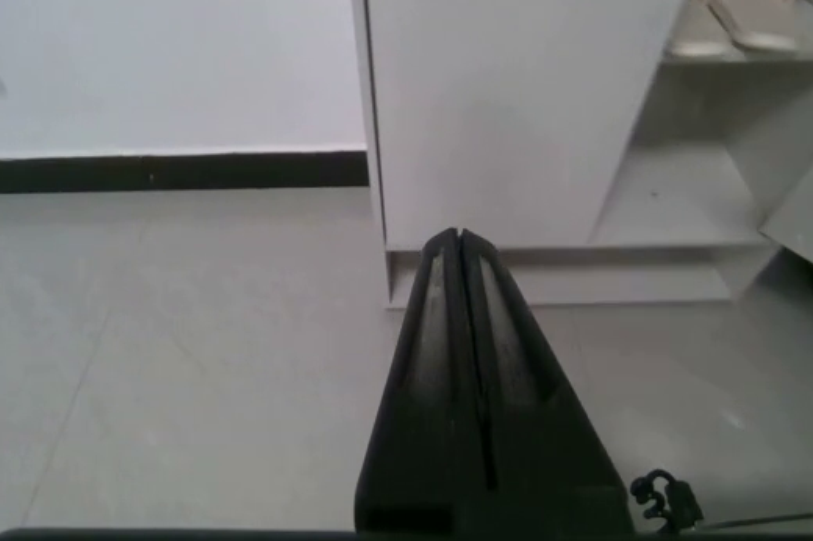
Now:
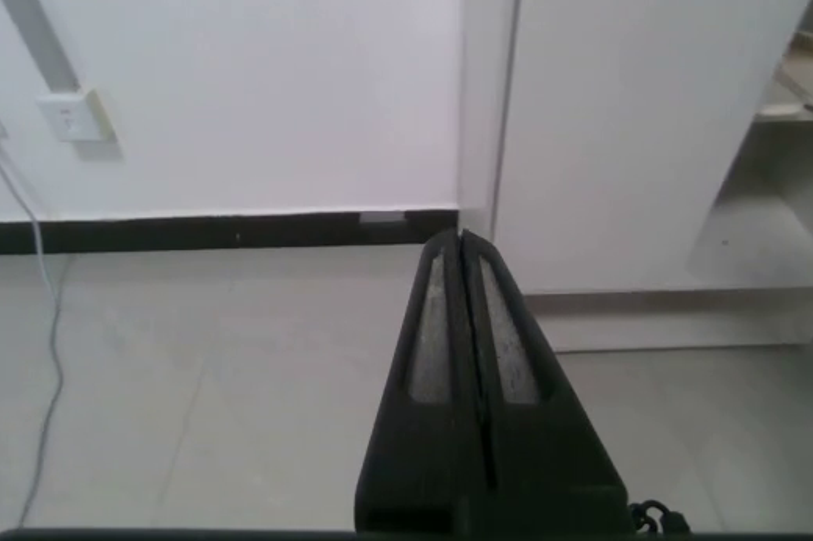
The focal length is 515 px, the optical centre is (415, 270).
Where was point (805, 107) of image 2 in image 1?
[735, 45]
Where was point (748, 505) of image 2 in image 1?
[645, 468]
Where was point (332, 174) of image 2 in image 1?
[240, 111]
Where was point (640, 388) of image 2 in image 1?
[555, 345]
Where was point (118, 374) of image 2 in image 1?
[14, 326]
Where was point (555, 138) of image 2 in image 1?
[433, 81]
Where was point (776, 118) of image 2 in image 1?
[699, 59]
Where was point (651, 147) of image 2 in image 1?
[545, 93]
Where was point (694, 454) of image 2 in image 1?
[600, 415]
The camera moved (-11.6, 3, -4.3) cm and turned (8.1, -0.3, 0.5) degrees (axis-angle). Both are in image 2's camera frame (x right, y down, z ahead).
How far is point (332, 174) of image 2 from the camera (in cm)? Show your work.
In image 1: (240, 111)
Lens distortion: small
Corrected for the turn = (240, 111) rotated by (-8.1, 0.3, -0.5) degrees = (248, 190)
Shift in x = 248 - 332 = -84 px
Pixels from centre = 248 - 415 = -167 px
Depth = (focal length × move right - pixels from centre × move ahead) / shift = (515 × (-11.6) - (-167) × (-4.3)) / (-84) = (-5974 - 718.1) / (-84) = -6692.1 / (-84) = 79.7 cm
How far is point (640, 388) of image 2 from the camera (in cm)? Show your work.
In image 1: (555, 345)
Lens distortion: small
Corrected for the turn = (555, 345) rotated by (-8.1, 0.3, -0.5) degrees = (563, 420)
Shift in x = 563 - 640 = -77 px
Pixels from centre = 563 - 415 = 148 px
Depth = (focal length × move right - pixels from centre × move ahead) / shift = (515 × (-11.6) - 148 × (-4.3)) / (-77) = (-5974 - (-636.4)) / (-77) = -5337.6 / (-77) = 69.3 cm
